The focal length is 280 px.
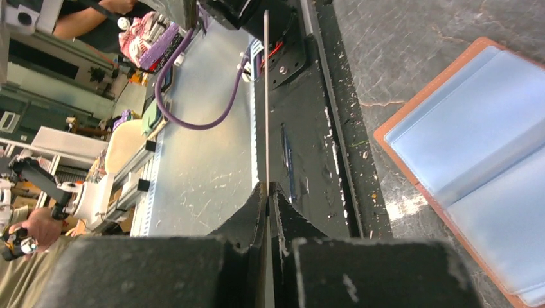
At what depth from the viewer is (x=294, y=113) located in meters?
0.33

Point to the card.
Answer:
(266, 96)

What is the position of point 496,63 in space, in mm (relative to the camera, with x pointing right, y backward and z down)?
(150, -183, -61)

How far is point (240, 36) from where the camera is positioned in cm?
52.6

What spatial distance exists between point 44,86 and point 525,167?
6338 millimetres

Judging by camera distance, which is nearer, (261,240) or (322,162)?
(261,240)

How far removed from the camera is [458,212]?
175 mm

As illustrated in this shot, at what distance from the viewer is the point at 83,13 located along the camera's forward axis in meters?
1.20

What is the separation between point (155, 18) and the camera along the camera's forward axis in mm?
1141

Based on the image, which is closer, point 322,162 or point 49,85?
point 322,162

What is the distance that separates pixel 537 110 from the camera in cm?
16.2

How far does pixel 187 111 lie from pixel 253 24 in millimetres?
301

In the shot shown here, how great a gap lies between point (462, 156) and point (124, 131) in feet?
4.32

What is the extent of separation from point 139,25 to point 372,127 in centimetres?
123.0

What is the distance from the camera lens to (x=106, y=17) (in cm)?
121.0

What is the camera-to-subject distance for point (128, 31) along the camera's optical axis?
45.89 inches

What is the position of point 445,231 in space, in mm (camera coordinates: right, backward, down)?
(117, -185, 52)
